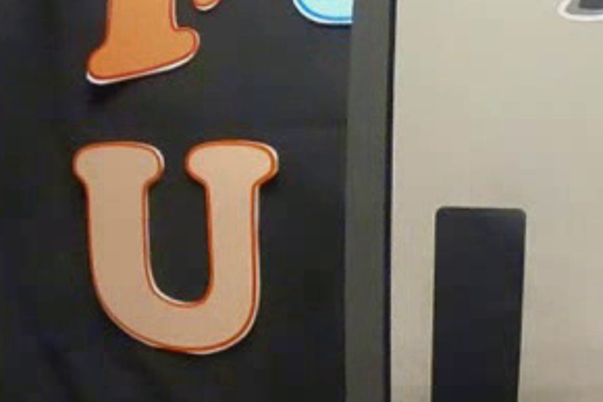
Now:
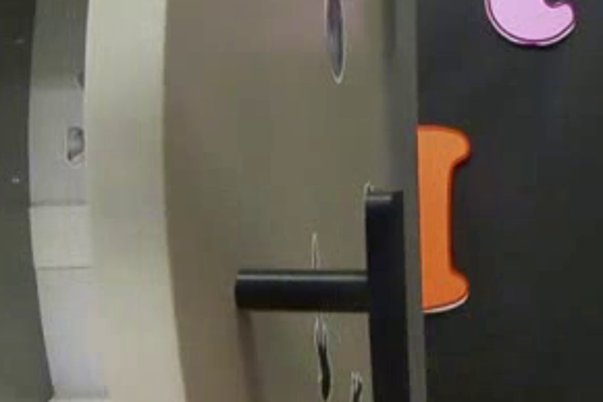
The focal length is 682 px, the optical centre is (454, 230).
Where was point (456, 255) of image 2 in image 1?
out of view
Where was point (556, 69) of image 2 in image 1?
out of view
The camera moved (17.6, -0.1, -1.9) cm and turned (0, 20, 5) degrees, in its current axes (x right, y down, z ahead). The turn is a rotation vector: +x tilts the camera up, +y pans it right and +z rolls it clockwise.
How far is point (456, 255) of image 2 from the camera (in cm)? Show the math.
Match in image 1: out of view, so can't triangulate
Depth ~ 107.9 cm
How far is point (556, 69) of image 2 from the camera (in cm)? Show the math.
Match in image 1: out of view, so can't triangulate
Depth ~ 109.4 cm
